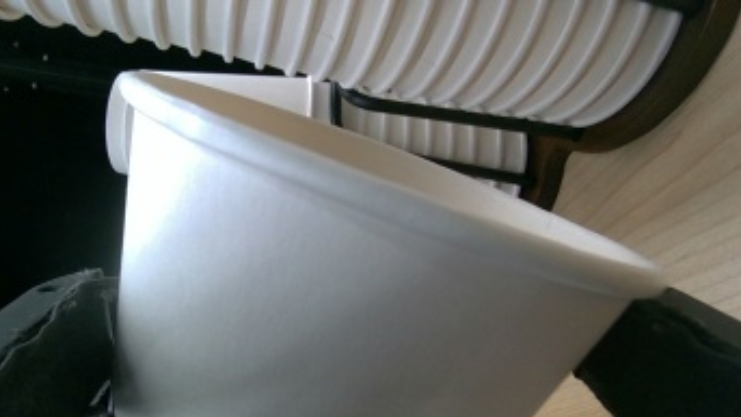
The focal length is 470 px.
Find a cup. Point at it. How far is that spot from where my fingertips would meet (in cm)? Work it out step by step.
Where the fingertips would meet: pixel (340, 286), depth ~ 11.2 cm
Cup: pixel (312, 357), depth ~ 5.7 cm
Forward = object depth - fingertip depth = 5.7 - 11.2 = -5.5 cm
Right of the fingertips ~ -0.8 cm
Down from the fingertips ~ 0.5 cm
Total distance = sqrt(forward**2 + right**2 + down**2) = sqrt((-5.5)**2 + (-0.8)**2 + 0.5**2) = 5.6 cm
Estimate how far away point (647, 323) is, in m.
0.071
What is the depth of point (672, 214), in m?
0.185
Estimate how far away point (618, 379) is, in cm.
7.6
